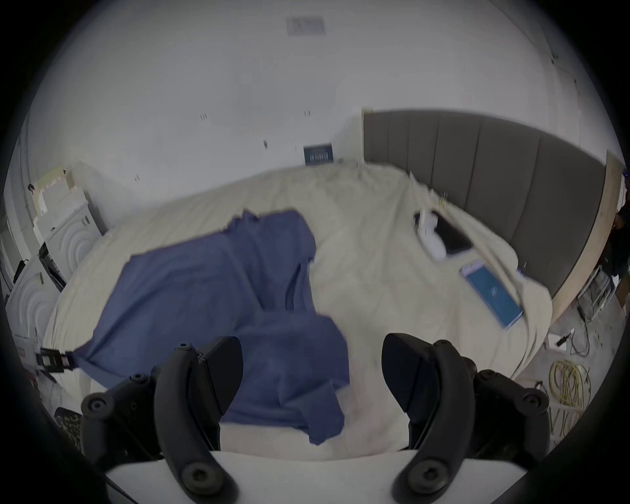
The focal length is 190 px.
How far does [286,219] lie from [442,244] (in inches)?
14.38

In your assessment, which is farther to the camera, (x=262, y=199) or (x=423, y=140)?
(x=262, y=199)

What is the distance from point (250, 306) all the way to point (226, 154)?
1.043m

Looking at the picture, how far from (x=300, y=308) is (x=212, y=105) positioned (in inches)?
46.85

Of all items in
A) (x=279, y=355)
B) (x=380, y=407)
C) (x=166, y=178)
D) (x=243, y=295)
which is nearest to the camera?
(x=380, y=407)

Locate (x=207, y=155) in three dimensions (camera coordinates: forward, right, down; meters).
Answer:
(0.917, -0.659, -0.594)

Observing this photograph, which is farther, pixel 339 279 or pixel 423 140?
pixel 423 140

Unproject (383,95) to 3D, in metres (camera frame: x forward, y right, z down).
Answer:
(0.855, 0.434, -0.999)

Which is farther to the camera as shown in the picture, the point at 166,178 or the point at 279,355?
the point at 166,178

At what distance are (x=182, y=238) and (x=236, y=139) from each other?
0.747 meters

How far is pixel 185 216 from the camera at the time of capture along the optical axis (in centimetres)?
64.7

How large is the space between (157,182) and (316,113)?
1.136 m

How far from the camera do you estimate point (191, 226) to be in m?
0.556

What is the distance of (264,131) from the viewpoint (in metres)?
0.915

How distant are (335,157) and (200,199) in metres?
0.831

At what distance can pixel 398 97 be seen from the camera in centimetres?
86.6

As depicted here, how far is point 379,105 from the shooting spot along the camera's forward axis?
35.34 inches

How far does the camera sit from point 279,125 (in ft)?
2.995

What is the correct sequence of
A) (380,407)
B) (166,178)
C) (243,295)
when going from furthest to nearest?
1. (166,178)
2. (243,295)
3. (380,407)

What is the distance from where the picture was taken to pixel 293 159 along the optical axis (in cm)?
105.0

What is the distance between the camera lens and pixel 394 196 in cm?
51.4

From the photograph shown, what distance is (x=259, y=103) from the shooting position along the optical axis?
0.807m

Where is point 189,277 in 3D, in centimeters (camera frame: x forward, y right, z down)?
(35.0, -27.7, 5.6)
